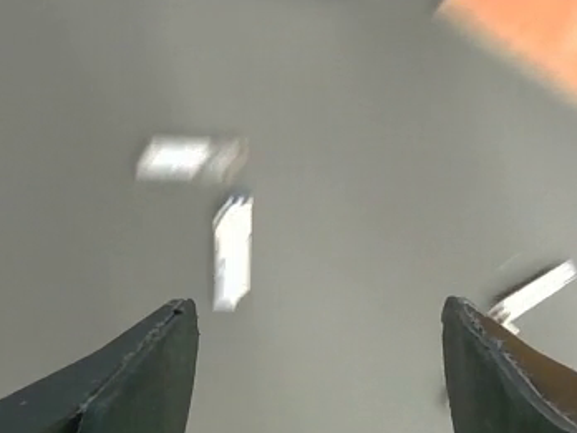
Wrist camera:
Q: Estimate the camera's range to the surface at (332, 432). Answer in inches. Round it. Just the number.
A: 15
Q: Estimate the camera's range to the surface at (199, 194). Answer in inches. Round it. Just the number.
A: 15
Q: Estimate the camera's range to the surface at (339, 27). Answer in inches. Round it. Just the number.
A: 16
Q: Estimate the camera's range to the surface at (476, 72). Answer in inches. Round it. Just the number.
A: 17
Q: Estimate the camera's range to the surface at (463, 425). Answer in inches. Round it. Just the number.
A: 5
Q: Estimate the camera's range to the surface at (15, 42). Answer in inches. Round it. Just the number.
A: 15
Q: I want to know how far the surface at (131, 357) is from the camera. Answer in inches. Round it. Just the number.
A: 4
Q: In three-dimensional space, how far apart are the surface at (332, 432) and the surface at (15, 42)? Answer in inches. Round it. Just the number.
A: 12
